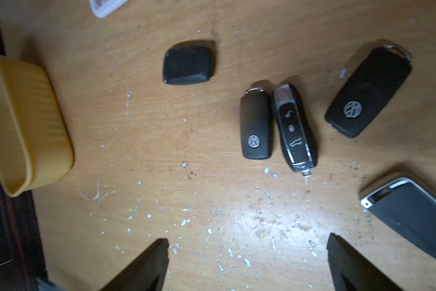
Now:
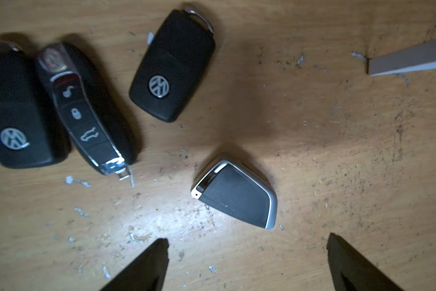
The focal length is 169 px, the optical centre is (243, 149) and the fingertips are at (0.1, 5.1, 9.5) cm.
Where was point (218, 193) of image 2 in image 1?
[390, 209]
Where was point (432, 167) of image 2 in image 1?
out of view
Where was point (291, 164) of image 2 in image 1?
out of view
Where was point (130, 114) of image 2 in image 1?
[315, 129]
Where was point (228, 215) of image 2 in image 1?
[397, 234]
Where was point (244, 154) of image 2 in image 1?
[422, 175]
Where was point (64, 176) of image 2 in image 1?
[264, 168]
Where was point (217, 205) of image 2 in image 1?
[388, 221]
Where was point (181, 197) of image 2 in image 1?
[343, 203]
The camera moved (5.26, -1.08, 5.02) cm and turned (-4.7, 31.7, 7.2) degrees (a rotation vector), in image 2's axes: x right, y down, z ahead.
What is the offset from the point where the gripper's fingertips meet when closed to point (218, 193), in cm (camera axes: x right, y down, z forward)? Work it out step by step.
In image 1: (390, 209)
Lens distortion: small
With the camera's turn undone = (390, 209) rotated by (4.7, -31.7, -7.2) degrees = (273, 172)
Parallax in x = 273 - 218 = 55 px
Pixels from centre = 273 - 243 = 30 px
Depth = (focal length · move right - pixels from centre · move ahead) / parallax = (169 · 5.26 - 30 · 5.02) / 55 = (888.94 - 150.6) / 55 = 738.34 / 55 = 13.4 cm
Right of the camera ≈ -2.1 cm
Down from the camera ≈ 3.2 cm
Offset = (right, down, depth) - fingertips = (-2.1, 3.2, 13.4) - (0.1, 5.1, 9.5) = (-2.2, -1.9, 3.9) cm
Is that point where the fingertips would close? no
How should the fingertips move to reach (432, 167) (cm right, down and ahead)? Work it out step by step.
In image 1: out of view, so can't triangulate
Depth ≈ 18.0 cm
Right of the camera = (x - centre x) · depth / focal length = (432 - 243) · 18.0 / 169 = 20.1 cm
Down from the camera = (y - centre y) · depth / focal length = (167 - 149) · 18.0 / 169 = 1.9 cm
Offset = (right, down, depth) - fingertips = (20.1, 1.9, 18.0) - (0.1, 5.1, 9.5) = (20.0, -3.2, 8.5) cm
Is that point where the fingertips would close? no
